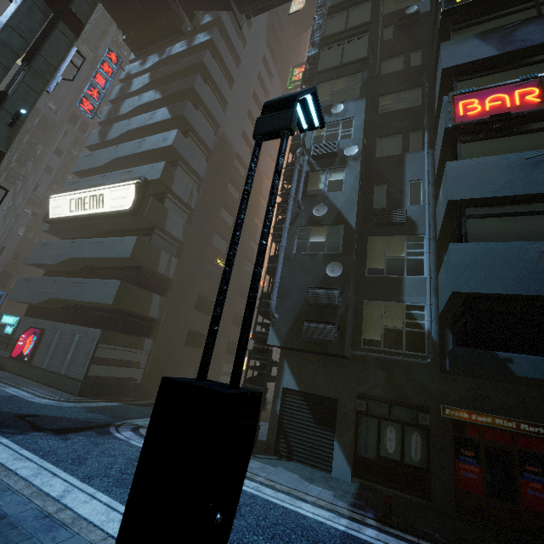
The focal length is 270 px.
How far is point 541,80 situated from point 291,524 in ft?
48.2

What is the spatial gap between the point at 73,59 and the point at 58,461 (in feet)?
179

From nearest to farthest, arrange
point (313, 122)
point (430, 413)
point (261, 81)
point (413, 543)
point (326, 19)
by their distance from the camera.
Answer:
point (313, 122), point (413, 543), point (430, 413), point (326, 19), point (261, 81)

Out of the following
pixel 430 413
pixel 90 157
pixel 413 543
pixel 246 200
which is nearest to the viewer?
pixel 246 200

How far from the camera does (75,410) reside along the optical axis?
38.9 ft

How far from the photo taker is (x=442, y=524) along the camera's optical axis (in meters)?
7.46

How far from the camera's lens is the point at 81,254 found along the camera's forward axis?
752 inches

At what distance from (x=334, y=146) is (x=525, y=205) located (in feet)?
24.8

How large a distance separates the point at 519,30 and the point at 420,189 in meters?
5.99

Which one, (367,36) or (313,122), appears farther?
(367,36)

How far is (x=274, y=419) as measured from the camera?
11.0 m

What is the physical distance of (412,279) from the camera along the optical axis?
10914 millimetres

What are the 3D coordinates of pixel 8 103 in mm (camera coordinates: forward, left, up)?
(12258, 11856, 7604)

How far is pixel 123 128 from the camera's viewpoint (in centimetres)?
2384

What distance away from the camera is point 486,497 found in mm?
8023

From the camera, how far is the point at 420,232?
11.5 metres

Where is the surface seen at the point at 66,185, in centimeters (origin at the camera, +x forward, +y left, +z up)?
(2408, 1817, 764)

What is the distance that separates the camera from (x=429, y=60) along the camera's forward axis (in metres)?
14.7

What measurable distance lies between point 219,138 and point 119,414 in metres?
22.6

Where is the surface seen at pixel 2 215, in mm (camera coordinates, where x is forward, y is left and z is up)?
(34188, 33920, 7105)

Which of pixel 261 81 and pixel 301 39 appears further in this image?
pixel 301 39

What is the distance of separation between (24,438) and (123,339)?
343 inches

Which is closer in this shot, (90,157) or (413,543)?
(413,543)
